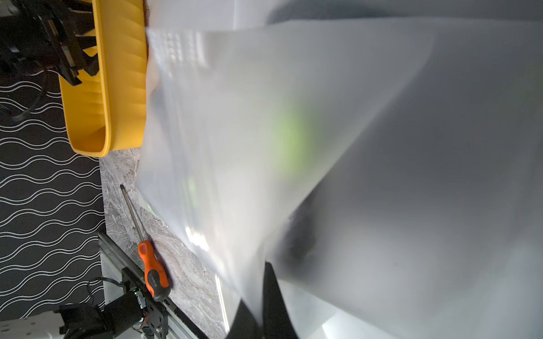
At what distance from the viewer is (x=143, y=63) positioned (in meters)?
0.28

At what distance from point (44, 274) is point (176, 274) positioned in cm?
46.8

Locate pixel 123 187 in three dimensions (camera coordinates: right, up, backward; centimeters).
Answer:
(-32.1, -4.7, -43.6)

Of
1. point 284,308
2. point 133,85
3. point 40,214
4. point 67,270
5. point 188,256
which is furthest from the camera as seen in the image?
point 67,270

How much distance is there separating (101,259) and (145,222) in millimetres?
374

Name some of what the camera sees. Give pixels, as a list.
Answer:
- clear zip-top bag (293, 117)

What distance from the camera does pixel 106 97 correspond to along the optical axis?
253 mm

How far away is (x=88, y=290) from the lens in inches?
22.69

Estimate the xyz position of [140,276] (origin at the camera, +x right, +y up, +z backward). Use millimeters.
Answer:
(-284, -240, -439)

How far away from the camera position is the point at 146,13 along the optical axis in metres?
0.29

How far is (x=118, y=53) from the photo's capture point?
25.8 cm

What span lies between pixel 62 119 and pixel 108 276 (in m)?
0.43

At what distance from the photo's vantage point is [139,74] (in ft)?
0.93

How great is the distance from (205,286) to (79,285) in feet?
1.84

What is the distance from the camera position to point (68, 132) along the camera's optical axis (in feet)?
1.28

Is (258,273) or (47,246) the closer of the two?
(258,273)

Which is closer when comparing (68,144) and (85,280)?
(68,144)

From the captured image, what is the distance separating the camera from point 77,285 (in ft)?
1.86
